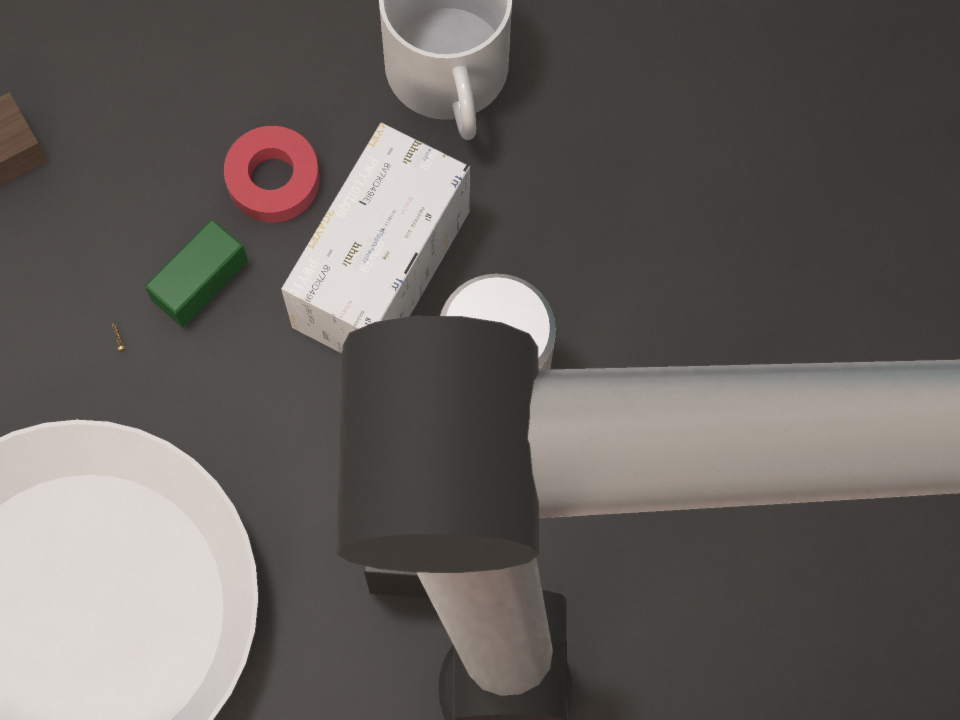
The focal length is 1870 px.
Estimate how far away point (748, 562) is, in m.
1.241
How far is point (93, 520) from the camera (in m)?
1.242
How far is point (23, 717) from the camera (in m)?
1.203
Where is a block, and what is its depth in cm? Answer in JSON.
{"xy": [196, 273], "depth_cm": 126.3}
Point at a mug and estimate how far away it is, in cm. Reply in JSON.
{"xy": [446, 74], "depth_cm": 126.5}
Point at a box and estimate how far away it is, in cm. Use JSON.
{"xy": [378, 239], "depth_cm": 121.9}
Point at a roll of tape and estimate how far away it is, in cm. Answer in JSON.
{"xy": [260, 151], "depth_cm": 130.7}
